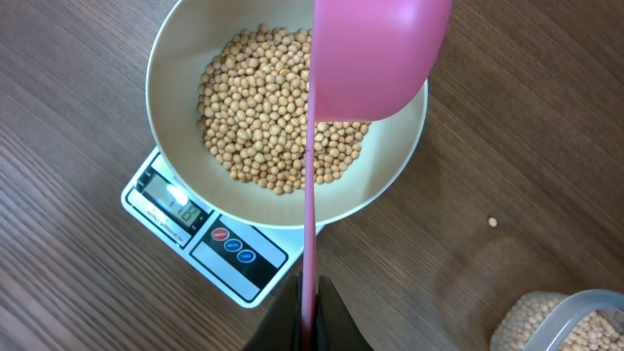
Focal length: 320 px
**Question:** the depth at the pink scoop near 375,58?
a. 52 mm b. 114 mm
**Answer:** b

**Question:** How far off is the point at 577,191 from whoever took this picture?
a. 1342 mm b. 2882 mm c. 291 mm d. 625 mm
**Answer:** c

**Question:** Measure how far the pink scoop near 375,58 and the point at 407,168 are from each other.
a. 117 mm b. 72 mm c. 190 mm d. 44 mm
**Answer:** c

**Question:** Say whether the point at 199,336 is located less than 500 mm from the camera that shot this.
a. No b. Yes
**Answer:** b

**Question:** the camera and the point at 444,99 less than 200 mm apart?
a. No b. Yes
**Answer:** a

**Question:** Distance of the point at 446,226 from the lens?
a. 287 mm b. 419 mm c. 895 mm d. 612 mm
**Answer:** a

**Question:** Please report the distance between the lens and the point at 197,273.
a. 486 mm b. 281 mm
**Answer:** b

